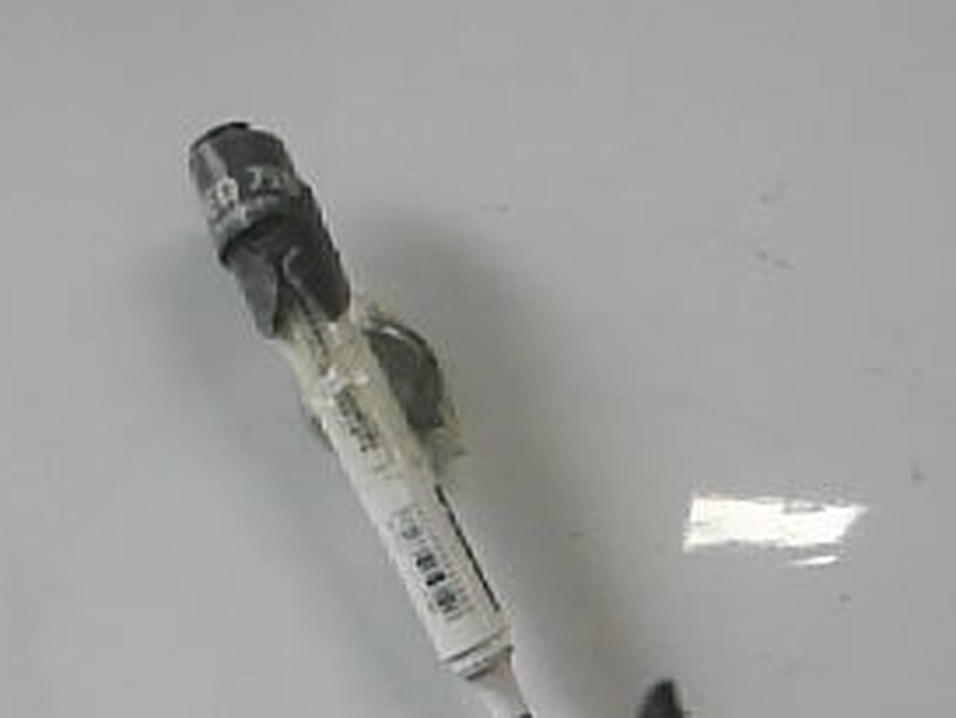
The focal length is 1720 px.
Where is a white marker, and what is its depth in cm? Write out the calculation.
Location: (264, 222)
Opposite edges: (226, 127), (511, 646)
Size in the image = √((511 − 226)² + (646 − 127)²) = 592 px
True size ≈ 11.4 cm
Distance = focal length × true size ÷ size in the image = 1720 × 11.4 ÷ 592 = 33.1 cm
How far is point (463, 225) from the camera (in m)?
0.363
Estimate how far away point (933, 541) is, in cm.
36.0
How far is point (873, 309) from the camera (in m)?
0.364
